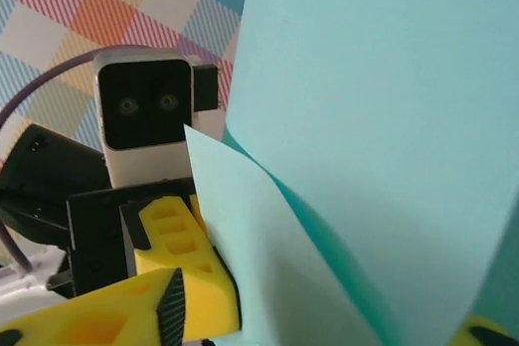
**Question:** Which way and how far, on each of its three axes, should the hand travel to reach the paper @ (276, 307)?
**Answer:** right 9 mm / down 7 mm / forward 0 mm

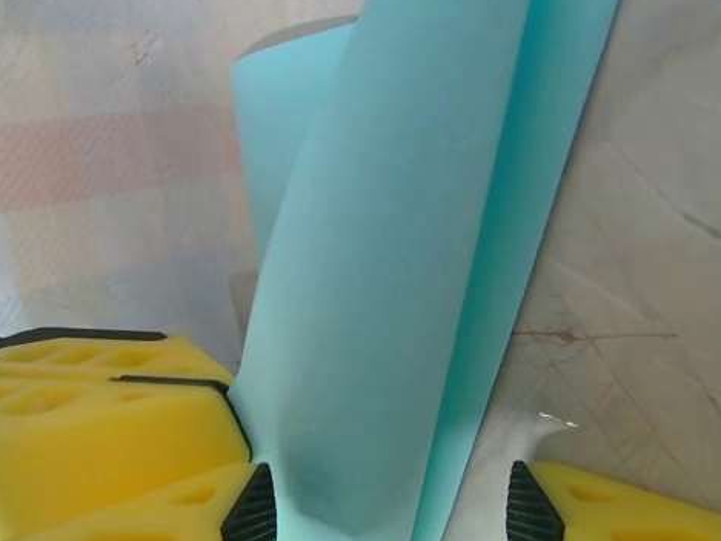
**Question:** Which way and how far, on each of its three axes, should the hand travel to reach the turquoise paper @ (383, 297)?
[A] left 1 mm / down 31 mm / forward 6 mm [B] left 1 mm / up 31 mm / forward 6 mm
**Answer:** B

